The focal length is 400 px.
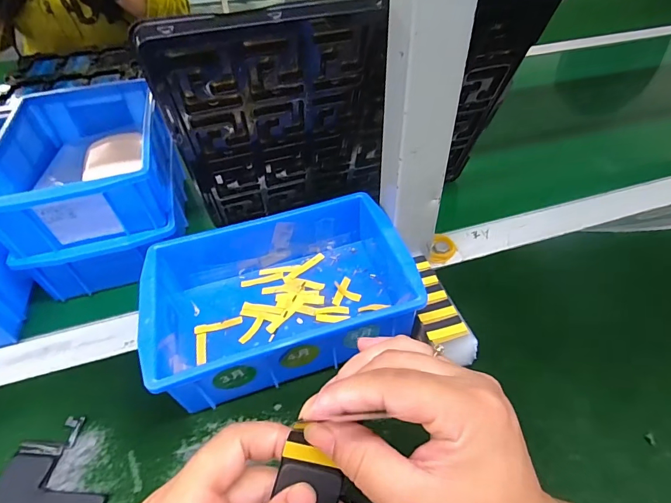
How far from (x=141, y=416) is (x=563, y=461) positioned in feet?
0.98

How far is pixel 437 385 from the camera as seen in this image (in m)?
0.16

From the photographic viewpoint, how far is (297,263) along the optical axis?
1.274 ft

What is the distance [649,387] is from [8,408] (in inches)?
18.94

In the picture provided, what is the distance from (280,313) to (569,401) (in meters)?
0.24

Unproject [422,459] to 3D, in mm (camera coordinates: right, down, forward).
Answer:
(36, 85, 163)

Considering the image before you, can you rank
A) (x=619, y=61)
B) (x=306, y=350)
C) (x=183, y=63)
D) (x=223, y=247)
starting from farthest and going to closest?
(x=619, y=61) > (x=223, y=247) > (x=306, y=350) > (x=183, y=63)

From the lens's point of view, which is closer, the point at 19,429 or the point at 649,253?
the point at 19,429

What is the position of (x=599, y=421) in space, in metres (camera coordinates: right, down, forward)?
(0.189, 0.121, 0.279)

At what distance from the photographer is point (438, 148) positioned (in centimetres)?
28.5

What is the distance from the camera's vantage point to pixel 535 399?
0.30 m

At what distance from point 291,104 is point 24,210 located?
0.22 meters

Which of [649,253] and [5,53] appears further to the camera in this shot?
[5,53]

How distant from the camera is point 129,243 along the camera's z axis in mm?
349

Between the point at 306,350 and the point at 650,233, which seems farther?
the point at 650,233

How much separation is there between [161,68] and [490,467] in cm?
27.5

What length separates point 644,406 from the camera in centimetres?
28.5

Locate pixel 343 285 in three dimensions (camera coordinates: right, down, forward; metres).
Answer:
(0.008, 0.031, 0.360)

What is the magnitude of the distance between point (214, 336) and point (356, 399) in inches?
8.05

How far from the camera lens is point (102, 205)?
324 mm

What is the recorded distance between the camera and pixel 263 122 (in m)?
0.31

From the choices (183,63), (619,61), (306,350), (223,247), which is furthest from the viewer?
(619,61)

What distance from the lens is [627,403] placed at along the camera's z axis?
288 mm
